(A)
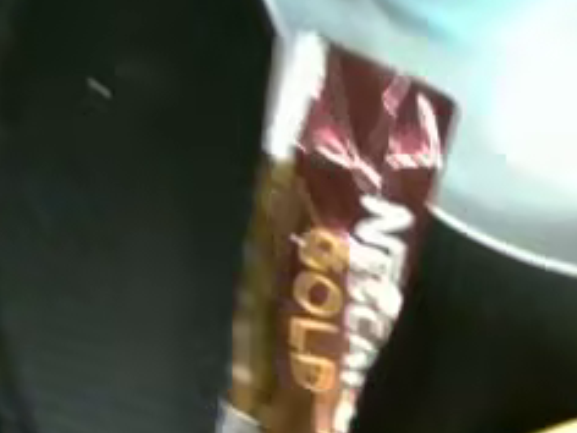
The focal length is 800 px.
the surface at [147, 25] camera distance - 20.3cm.
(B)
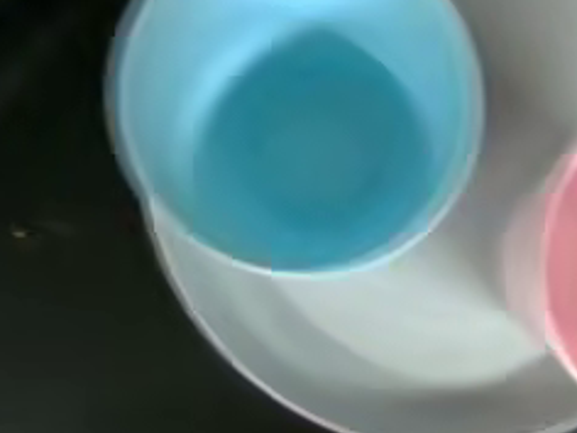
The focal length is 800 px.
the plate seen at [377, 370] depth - 25.0cm.
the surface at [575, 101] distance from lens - 25.2cm.
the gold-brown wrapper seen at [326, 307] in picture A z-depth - 15.4cm.
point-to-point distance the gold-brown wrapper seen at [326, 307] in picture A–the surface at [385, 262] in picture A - 1.4cm.
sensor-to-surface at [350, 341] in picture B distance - 25.2cm.
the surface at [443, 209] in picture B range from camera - 17.1cm.
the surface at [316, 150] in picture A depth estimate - 15.5cm.
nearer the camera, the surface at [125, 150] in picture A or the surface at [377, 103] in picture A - The surface at [377, 103] in picture A.
